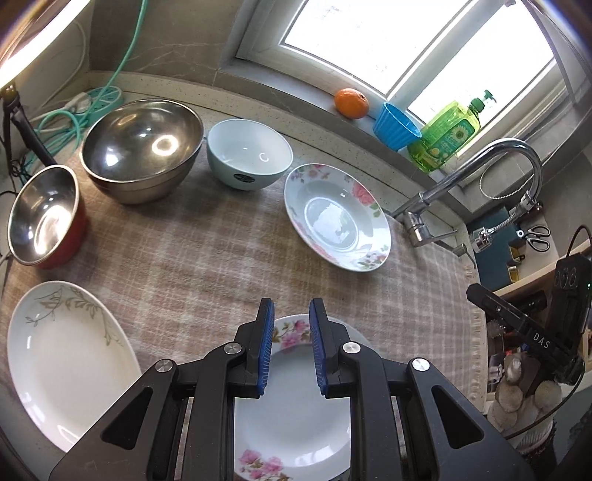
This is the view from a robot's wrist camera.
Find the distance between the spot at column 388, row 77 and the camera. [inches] 15.9 inches
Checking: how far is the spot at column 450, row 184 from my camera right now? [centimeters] 31.2 centimeters
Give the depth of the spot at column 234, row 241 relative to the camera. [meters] 0.253 meters
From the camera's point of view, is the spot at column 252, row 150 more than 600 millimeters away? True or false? false
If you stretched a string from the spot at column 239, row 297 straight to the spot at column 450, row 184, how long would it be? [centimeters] 37.4 centimeters
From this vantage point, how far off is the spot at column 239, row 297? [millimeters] 231 millimeters
